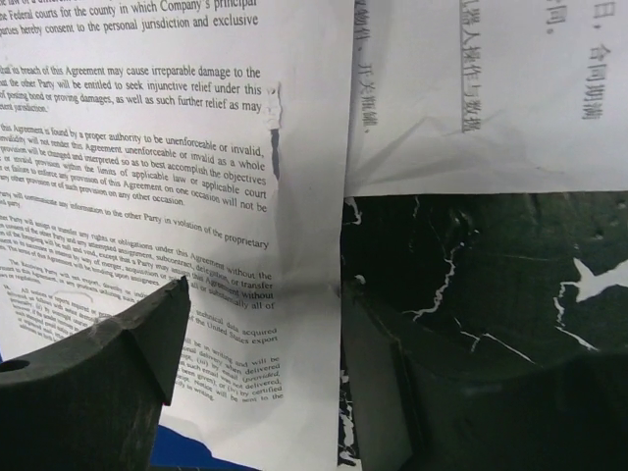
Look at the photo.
front-most of point 410,431, point 445,266	Point 410,431.
which farther point 491,44 or point 123,430	Point 491,44.
farther from lens, point 586,71 or point 53,66	Point 53,66.
point 445,266 to point 410,431 dist	7.8 centimeters.
